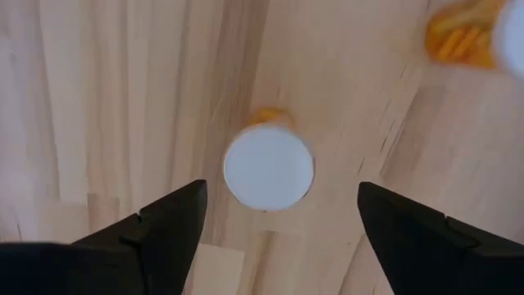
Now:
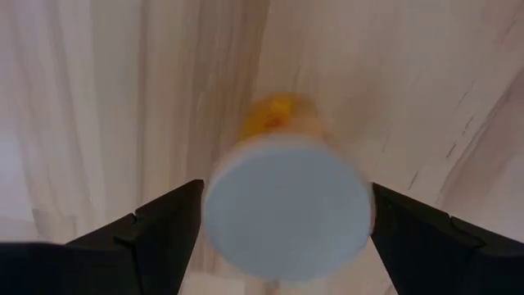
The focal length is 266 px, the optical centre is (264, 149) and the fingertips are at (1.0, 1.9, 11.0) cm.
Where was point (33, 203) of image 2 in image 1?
[88, 189]
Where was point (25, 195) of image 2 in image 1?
[84, 182]
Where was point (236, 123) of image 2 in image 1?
[238, 127]
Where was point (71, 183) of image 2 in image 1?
[119, 173]
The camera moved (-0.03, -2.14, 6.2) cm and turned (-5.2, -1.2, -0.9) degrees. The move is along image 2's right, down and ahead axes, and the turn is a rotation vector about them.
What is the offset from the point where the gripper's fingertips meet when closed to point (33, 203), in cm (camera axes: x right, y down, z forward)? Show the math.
Same point in image 1: (88, 189)
Lens distortion: small
With the camera's turn undone = (88, 189) rotated by (5.2, 1.2, 0.9) degrees = (97, 162)
Shift in x = 97 − 33 = 64 px
Pixels from centre = 97 − 264 = -167 px
Depth = (focal length × move right − pixels from centre × move ahead) ÷ shift = (266 × (-0.03) − (-167) × 6.2) ÷ 64 = (-7.98 − (-1035.4)) ÷ 64 = 1027.42 ÷ 64 = 16.1 cm
Right of the camera ≈ -14.2 cm
Down from the camera ≈ 3.3 cm
From the fingertips = (right, down, depth) − fingertips = (-14.2, 3.3, 16.1) − (1.0, 1.9, 11.0) = (-15.2, 1.4, 5.1) cm
Between the fingers? no
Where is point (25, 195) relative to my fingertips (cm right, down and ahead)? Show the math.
Same point in image 1: (84, 182)
Lens distortion: small
With the camera's turn undone = (84, 182) rotated by (5.2, 1.2, 0.9) degrees = (93, 155)
Shift in x = 93 − 25 = 68 px
Pixels from centre = 93 − 264 = -171 px
Depth = (focal length × move right − pixels from centre × move ahead) ÷ shift = (266 × (-0.03) − (-171) × 6.2) ÷ 68 = (-7.98 − (-1060.2)) ÷ 68 = 1052.22 ÷ 68 = 15.5 cm
Right of the camera ≈ -14.1 cm
Down from the camera ≈ 2.7 cm
From the fingertips = (right, down, depth) − fingertips = (-14.1, 2.7, 15.5) − (1.0, 1.9, 11.0) = (-15.1, 0.8, 4.5) cm
Between the fingers? no
